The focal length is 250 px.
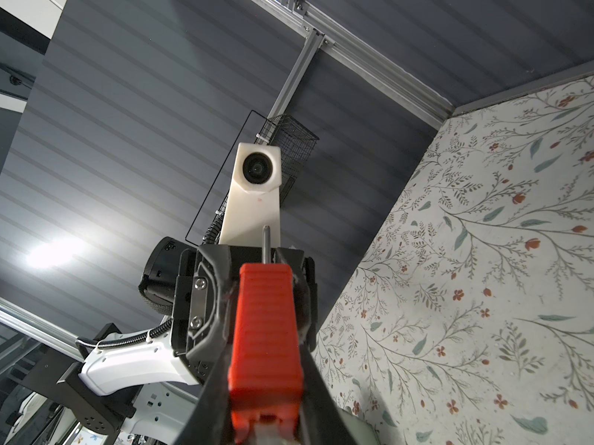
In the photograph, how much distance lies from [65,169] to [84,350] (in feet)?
1.593

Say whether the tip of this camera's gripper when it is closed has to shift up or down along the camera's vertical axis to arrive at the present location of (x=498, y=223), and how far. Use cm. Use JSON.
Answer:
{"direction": "up", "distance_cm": 4.8}

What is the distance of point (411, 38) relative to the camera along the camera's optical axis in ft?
1.764

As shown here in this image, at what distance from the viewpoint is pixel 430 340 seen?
1.312ft

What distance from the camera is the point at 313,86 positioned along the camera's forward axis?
2.116 ft

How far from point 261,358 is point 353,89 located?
27.88 inches

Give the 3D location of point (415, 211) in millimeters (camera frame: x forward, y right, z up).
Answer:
(577, 251, 23)

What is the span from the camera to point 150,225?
2.094 feet

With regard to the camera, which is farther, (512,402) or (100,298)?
(100,298)

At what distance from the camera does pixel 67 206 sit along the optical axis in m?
0.594

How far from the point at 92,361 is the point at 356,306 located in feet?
1.642

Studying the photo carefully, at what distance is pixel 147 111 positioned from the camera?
588 mm

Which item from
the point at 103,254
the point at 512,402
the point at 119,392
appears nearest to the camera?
the point at 512,402

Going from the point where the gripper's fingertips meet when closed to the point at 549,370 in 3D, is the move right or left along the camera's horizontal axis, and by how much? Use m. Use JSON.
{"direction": "right", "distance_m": 0.254}

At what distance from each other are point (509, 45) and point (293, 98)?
0.409 m

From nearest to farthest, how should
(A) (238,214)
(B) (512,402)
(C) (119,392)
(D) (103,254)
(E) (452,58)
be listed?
(A) (238,214) → (B) (512,402) → (C) (119,392) → (E) (452,58) → (D) (103,254)

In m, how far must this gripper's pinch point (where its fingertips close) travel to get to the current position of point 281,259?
0.065

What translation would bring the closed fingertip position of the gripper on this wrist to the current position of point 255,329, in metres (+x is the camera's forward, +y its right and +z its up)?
(-0.018, 0.000, 0.018)

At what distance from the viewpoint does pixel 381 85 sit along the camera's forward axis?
2.181ft

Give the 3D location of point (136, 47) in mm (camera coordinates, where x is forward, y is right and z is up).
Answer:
(560, -396, 404)

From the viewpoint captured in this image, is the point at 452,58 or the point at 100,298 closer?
the point at 452,58

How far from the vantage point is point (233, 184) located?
180 mm

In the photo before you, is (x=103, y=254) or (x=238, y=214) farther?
(x=103, y=254)

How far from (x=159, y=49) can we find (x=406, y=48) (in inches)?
22.64

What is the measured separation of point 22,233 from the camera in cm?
58.7

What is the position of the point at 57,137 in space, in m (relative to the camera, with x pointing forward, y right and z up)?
(0.561, -0.613, 0.205)

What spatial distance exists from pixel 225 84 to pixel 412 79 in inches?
18.30
